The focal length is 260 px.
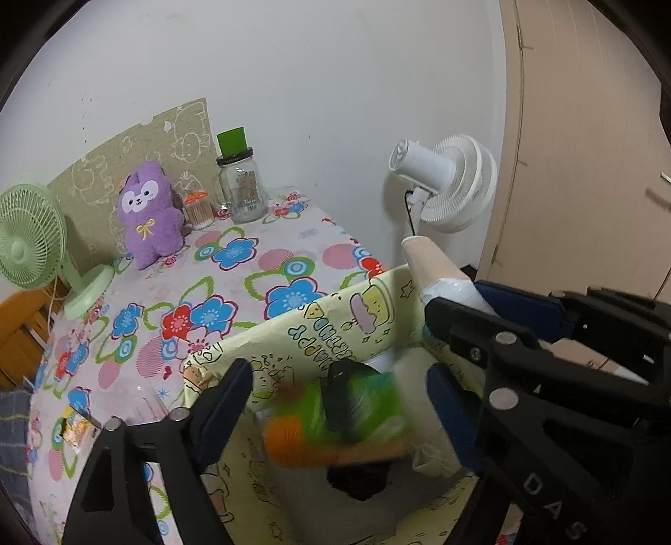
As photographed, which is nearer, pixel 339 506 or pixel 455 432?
pixel 455 432

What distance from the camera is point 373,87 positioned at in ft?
1.70

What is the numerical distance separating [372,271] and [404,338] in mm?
133

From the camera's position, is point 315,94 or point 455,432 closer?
point 455,432

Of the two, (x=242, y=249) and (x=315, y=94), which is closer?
(x=242, y=249)

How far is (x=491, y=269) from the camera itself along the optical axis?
1.14m

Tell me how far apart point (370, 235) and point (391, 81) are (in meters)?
0.50

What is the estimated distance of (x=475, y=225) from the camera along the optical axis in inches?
41.24

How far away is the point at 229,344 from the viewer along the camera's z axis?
0.467 ft

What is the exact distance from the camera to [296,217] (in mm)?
467

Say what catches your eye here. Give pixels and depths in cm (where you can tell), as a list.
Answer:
- green desk fan (29,247)
- yellow cartoon-print fabric bin (335,330): 17.5 cm
- purple plush (146,217): 37.8 cm
- small orange-lidded jar (197,209): 46.1 cm
- floral table (235,289): 33.1 cm

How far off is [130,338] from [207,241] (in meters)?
0.24

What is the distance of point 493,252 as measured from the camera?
1084 mm

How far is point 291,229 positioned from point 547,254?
1.00 metres

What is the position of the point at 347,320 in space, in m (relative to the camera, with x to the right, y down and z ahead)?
(0.006, 0.018, 0.174)

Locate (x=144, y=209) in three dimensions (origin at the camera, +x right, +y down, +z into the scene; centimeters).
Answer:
(-37.4, -16.0, 37.4)

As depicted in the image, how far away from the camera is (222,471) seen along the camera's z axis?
0.313ft

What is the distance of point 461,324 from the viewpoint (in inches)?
3.54
